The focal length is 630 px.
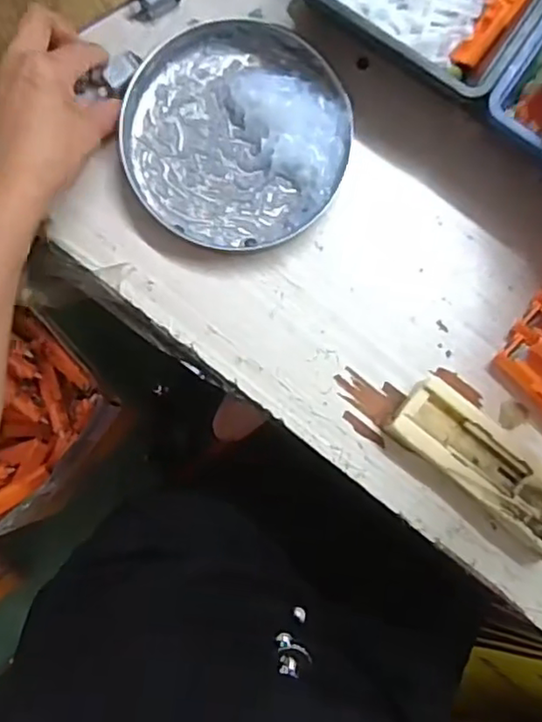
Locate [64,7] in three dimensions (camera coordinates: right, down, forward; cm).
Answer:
(-13.7, -22.9, 44.1)

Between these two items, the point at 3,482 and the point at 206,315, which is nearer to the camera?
the point at 206,315

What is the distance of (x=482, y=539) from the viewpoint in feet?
1.386

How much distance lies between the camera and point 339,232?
0.442m

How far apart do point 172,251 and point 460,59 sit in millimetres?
220

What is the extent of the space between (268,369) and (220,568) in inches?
6.19

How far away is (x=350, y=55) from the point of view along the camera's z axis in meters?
0.459

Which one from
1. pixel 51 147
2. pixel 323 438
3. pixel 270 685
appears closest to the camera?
pixel 270 685

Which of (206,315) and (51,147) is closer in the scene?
(51,147)

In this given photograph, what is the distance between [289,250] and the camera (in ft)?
1.433

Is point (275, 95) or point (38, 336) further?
point (38, 336)

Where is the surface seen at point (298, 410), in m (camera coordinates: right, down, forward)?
(0.018, 0.034, 0.421)

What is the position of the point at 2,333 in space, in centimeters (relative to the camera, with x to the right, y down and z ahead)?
(-16.0, -1.5, 36.9)

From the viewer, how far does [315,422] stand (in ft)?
1.381

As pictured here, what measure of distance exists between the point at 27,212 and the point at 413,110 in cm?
26.9

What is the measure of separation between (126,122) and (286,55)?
0.115 m

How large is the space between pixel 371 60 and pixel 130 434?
27.57 inches

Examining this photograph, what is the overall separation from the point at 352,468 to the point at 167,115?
0.266 meters

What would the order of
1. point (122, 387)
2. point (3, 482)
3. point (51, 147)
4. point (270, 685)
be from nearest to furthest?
point (270, 685)
point (51, 147)
point (3, 482)
point (122, 387)

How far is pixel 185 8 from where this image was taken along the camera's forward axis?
0.453 m

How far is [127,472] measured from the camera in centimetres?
100.0

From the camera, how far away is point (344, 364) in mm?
429

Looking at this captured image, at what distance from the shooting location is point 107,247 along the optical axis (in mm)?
426
